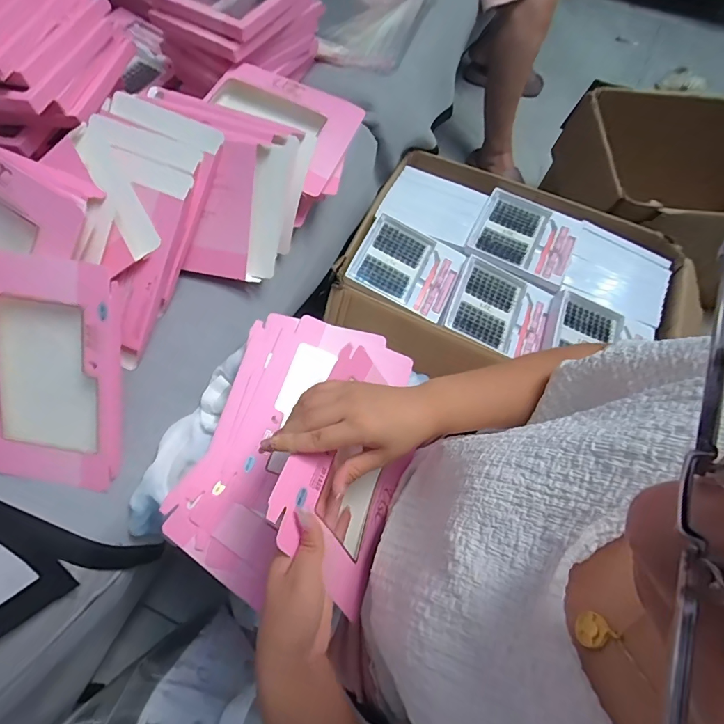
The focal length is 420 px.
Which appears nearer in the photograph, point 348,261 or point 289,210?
point 289,210

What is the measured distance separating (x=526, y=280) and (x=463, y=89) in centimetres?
96.9

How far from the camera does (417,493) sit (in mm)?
405

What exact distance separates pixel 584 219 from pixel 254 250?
61.2 centimetres

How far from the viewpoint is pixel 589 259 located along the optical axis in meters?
0.758

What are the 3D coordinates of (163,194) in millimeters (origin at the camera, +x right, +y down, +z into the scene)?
(-222, -187, 471)

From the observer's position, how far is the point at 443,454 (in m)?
0.390

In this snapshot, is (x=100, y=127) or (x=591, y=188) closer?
(x=100, y=127)

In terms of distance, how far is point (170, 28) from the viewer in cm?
64.2

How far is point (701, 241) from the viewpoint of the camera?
0.803 meters

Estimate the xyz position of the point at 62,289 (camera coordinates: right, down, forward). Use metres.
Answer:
(-0.290, -0.070, 0.409)

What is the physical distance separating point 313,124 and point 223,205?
200 mm

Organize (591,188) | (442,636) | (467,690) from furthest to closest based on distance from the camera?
(591,188)
(442,636)
(467,690)

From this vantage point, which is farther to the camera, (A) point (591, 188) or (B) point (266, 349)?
(A) point (591, 188)

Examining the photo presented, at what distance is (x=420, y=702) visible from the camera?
0.250m

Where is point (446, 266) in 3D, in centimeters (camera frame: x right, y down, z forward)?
(14.9, -16.7, 74.3)

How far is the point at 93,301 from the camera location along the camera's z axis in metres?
0.411

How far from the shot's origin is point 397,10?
2.853ft

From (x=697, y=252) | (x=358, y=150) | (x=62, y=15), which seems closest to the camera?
(x=62, y=15)

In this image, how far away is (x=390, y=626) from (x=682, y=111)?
1209 millimetres

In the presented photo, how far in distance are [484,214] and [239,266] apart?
47.8 cm

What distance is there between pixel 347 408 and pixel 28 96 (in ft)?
1.720

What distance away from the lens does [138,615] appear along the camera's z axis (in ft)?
2.565
